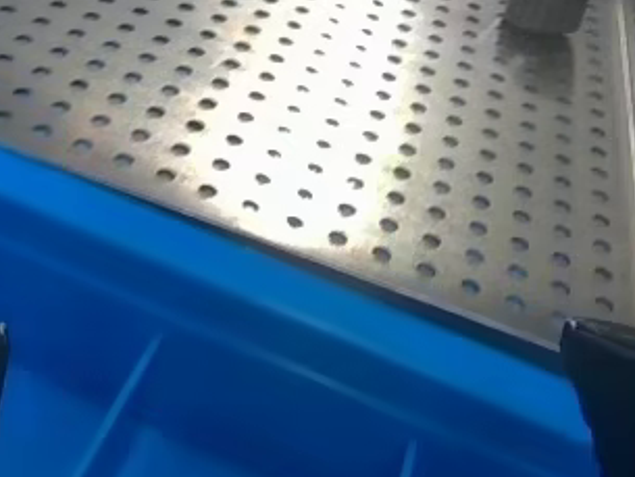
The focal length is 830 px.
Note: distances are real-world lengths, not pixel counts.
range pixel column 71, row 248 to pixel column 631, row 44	34 cm
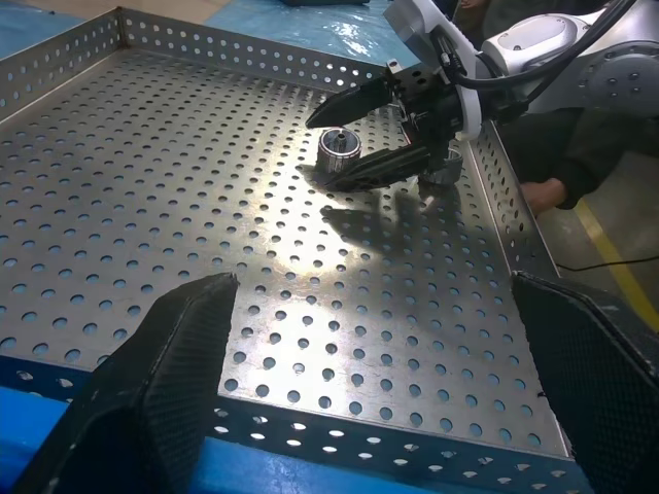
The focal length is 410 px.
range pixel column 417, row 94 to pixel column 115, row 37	36 cm
